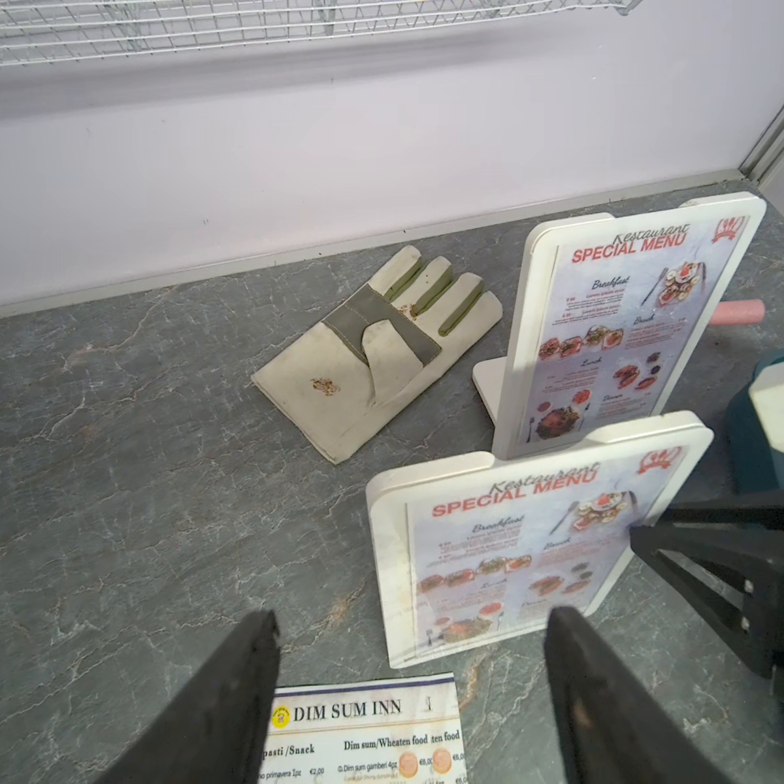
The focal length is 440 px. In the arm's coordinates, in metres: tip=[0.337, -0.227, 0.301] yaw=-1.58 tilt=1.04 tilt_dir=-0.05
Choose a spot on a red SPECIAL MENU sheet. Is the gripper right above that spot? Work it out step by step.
Red SPECIAL MENU sheet: pixel (509, 543)
Spot straight below the gripper: (380, 671)
Offset right in the image ~ 0.069 m
Offset up in the image ~ 0.053 m
Image right, in the arm's axes = (cos(yaw), sin(yaw)) = (cos(-1.58), sin(-1.58)) = (-0.009, -1.000)
Image up, in the arm's axes = (-sin(yaw), cos(yaw)) = (1.000, -0.009)
Move = offset right * image right + offset up * image up = 0.069 * (-0.009, -1.000) + 0.053 * (1.000, -0.009) = (0.052, -0.069) m
New position = tip + move = (0.337, -0.227) + (0.052, -0.069) = (0.389, -0.296) m
Distance to move = sqrt(0.052**2 + (-0.069)**2) = 0.086 m
Lined up (within 0.02 m)? 0.086 >= 0.02, so no
